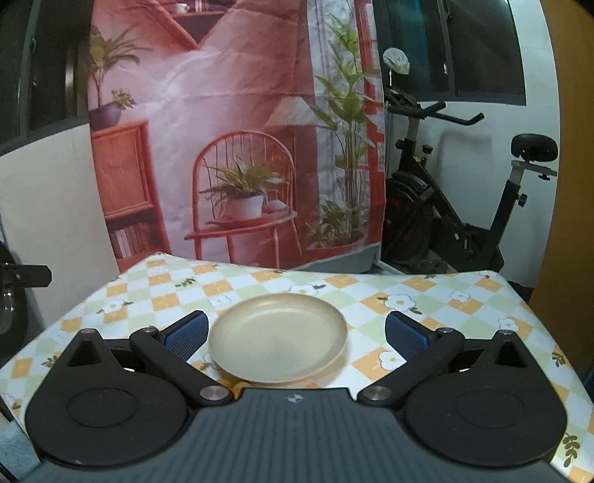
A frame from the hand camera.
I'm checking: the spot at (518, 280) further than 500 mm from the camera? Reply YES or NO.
YES
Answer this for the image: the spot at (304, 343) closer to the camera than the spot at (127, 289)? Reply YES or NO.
YES
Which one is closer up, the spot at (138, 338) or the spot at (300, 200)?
spot at (138, 338)
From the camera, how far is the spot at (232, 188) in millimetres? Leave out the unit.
981
